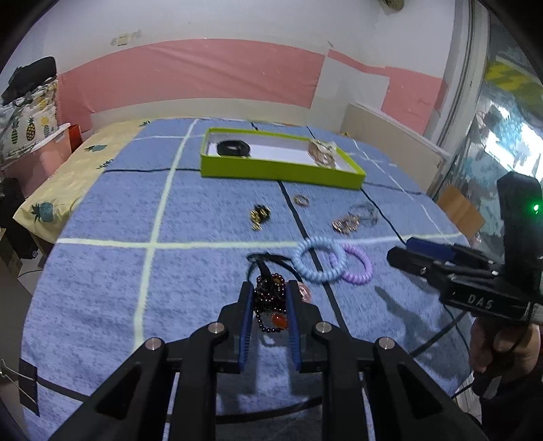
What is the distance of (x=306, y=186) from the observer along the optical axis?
0.318 meters

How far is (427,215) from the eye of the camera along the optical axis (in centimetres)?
35.7

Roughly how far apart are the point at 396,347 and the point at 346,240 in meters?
0.191

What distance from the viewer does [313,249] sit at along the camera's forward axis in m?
0.217

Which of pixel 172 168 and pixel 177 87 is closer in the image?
pixel 172 168

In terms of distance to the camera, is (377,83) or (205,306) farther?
(377,83)

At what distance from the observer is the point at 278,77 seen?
1.169 meters

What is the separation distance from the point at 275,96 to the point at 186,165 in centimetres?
132.1

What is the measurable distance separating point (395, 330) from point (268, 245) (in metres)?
0.154

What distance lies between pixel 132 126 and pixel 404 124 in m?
1.785

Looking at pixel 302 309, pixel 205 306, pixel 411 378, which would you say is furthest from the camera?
pixel 205 306

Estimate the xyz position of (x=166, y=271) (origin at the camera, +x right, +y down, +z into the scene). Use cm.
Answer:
(-8.9, 3.4, 16.6)

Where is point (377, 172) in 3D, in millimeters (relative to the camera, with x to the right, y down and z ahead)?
(274, -153, 459)

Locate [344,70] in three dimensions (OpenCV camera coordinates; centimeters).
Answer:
(57.8, -123.5, 113.8)

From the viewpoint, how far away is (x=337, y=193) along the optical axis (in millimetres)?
325

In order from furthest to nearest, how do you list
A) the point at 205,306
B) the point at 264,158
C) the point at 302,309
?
the point at 264,158
the point at 205,306
the point at 302,309

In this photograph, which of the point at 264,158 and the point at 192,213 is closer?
the point at 192,213

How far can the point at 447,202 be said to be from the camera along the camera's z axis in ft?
2.589

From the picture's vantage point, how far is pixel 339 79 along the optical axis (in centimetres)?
119.3

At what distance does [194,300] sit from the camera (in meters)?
0.152

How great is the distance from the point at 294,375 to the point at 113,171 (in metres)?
0.363

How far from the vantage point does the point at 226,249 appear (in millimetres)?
197

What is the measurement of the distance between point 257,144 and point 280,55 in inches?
48.02
